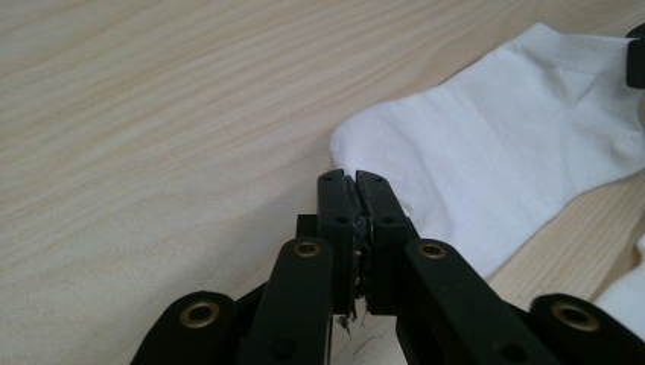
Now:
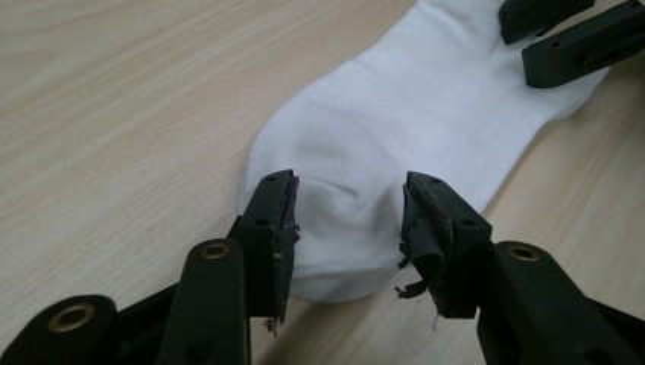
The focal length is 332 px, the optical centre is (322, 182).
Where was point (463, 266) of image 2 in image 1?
on the gripper
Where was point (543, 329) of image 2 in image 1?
on the gripper
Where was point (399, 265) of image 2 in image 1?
out of view
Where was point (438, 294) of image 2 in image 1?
on the gripper
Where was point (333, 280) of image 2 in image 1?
out of view
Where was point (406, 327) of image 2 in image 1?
out of view
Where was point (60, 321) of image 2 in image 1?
on the gripper
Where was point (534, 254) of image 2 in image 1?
on the gripper
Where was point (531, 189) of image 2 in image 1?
out of view
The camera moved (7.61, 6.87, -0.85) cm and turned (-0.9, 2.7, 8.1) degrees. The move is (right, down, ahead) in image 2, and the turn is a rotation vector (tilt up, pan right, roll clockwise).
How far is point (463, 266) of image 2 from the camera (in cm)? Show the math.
In image 1: it moves with the camera, so can't triangulate
Depth by eye ≈ 6.8 cm
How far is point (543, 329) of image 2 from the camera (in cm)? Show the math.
In image 1: it moves with the camera, so can't triangulate
Depth by eye ≈ 4.8 cm
